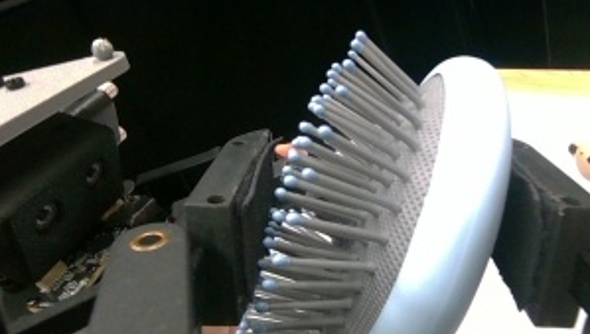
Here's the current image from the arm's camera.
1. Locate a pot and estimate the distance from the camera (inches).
I don't see the pot anywhere in the frame.
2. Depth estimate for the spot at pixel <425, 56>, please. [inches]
About 57.4 inches
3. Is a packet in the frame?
Nope
